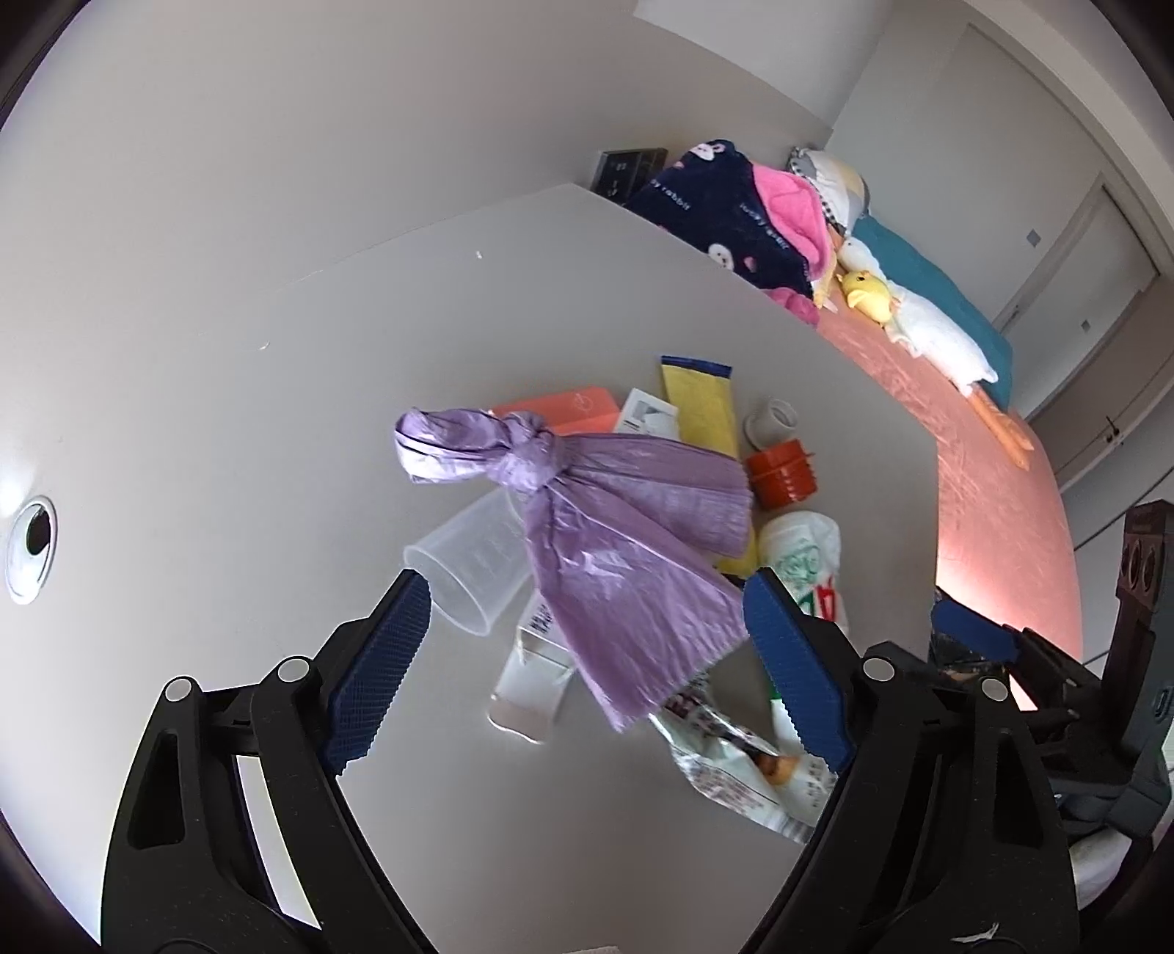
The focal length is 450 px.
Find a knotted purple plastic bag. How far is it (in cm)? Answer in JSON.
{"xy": [625, 514], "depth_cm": 15.9}
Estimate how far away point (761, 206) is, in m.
0.485
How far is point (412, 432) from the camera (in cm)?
15.3
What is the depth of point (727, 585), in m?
0.152
